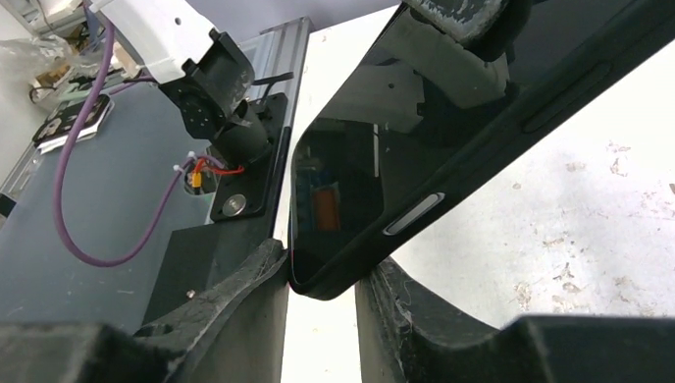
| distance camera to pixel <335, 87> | 56.1 cm |
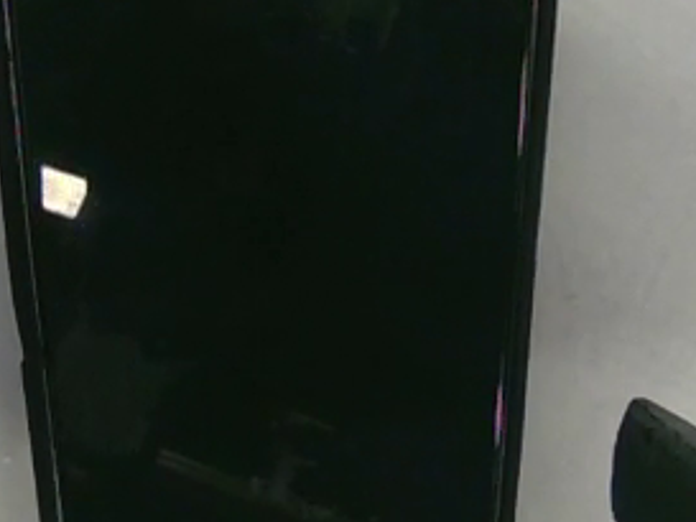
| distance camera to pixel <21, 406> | 17.8 cm |
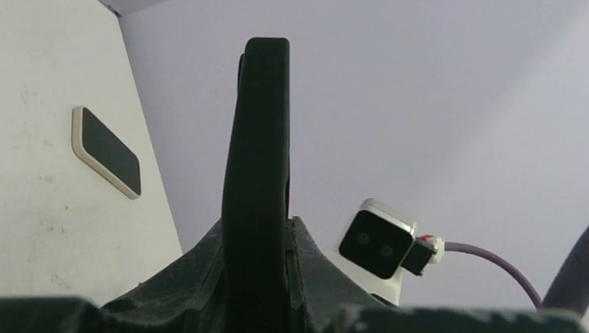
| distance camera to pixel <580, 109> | 81.3 cm |
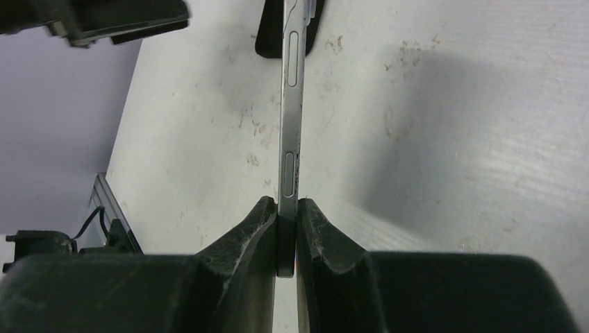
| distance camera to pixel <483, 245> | 15.9 cm |
